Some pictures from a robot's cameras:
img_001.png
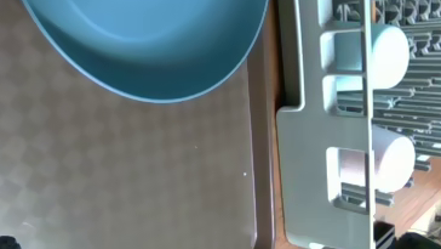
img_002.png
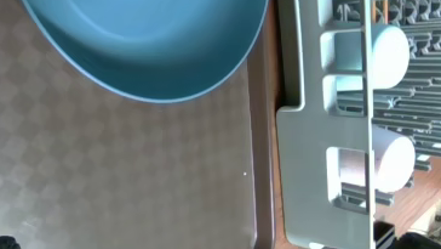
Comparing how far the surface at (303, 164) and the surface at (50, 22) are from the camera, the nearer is the surface at (50, 22).
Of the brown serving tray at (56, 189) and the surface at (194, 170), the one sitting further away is the surface at (194, 170).
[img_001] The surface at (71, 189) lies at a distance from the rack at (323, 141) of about 23.8cm.
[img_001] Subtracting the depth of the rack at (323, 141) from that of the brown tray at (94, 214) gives -10.9cm.
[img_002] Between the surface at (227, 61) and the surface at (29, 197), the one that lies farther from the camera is the surface at (227, 61).
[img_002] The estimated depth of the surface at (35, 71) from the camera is 24.2cm.
